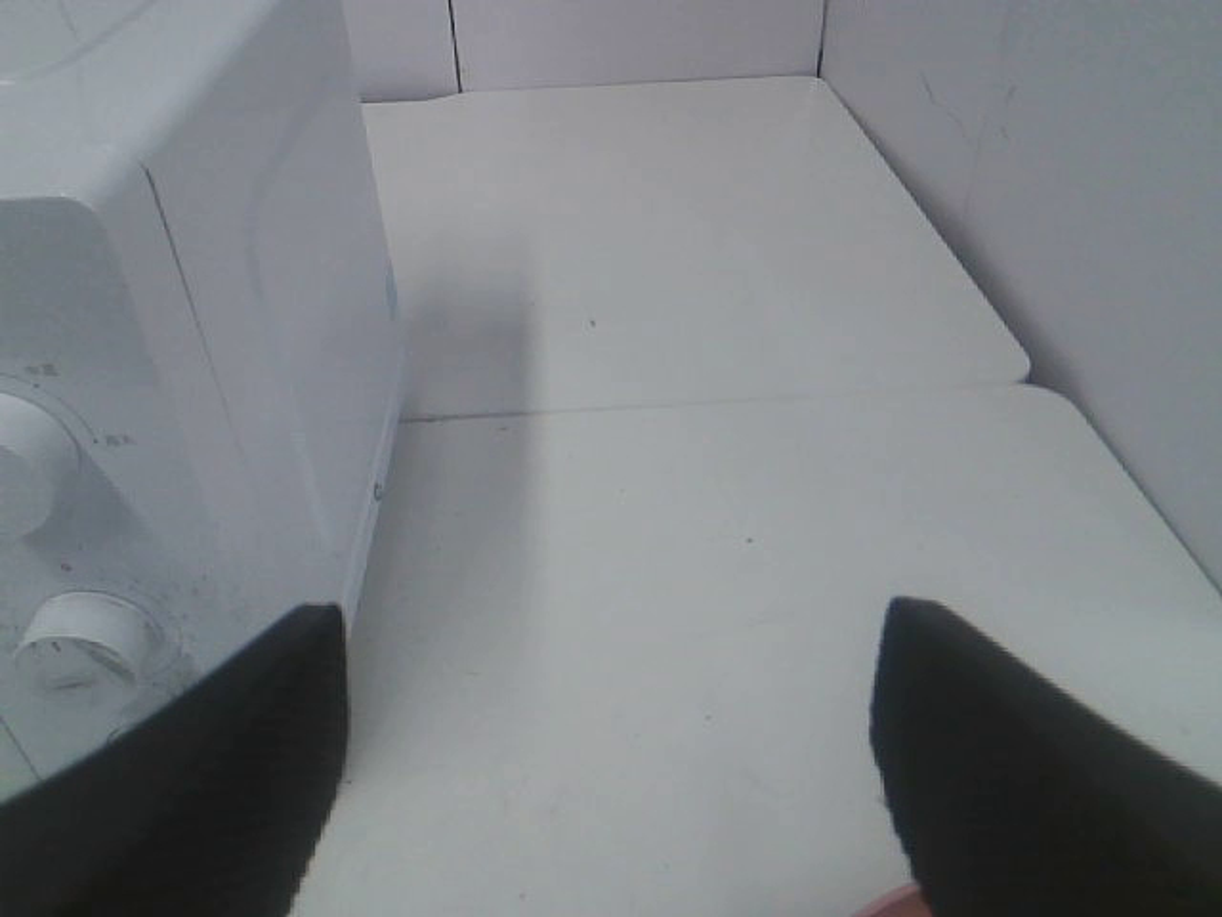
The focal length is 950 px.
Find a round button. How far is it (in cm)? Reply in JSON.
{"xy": [41, 459], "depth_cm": 24.6}
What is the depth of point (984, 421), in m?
0.562
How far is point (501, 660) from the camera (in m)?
0.427
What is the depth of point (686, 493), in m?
0.515
